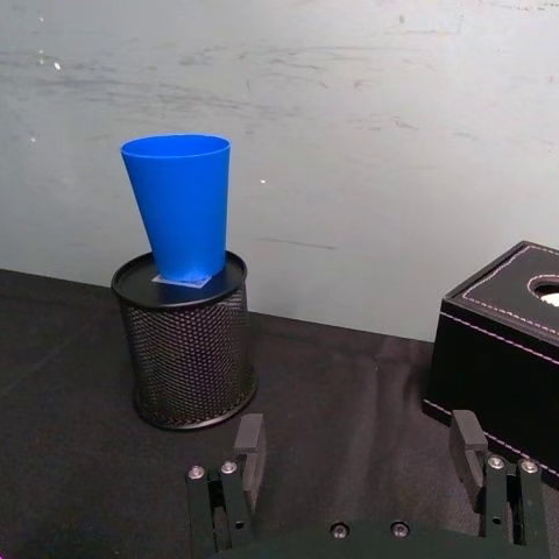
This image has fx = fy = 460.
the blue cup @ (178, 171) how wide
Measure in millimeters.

About 50 mm

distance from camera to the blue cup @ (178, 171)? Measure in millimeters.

About 245 mm

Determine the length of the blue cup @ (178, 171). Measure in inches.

About 3.7 in

